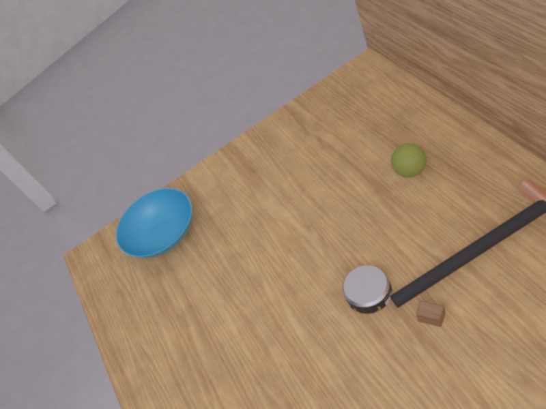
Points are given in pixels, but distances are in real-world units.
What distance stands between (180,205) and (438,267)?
59.8 centimetres

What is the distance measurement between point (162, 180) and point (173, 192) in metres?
1.231

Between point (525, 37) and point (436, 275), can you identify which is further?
point (436, 275)

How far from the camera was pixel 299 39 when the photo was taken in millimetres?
2839

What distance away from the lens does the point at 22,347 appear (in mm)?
2233

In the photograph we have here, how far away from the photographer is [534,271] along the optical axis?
3.242ft

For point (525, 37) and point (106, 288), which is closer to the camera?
point (525, 37)

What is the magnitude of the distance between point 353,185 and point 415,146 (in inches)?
5.99

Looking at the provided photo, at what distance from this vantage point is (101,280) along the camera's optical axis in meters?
1.311

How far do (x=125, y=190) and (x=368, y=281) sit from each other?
175.6cm

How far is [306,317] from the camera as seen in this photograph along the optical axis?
3.545ft

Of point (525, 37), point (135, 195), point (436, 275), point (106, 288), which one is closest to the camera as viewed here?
point (525, 37)

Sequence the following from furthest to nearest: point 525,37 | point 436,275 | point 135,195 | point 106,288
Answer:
point 135,195
point 106,288
point 436,275
point 525,37

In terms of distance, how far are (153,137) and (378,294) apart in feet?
6.374

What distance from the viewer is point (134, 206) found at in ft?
4.440

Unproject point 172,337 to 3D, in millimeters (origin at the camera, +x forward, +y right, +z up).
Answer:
(1154, -196, -259)

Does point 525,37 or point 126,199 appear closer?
point 525,37

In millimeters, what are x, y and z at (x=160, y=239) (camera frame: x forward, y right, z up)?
(1320, -250, -78)

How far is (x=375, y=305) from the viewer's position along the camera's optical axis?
1019 mm

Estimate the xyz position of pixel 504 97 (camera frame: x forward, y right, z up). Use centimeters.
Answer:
(109.9, 42.9, 20.0)

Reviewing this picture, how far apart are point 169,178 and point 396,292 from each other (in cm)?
167.3

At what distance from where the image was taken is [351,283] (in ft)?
3.449

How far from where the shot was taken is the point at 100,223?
98.90 inches
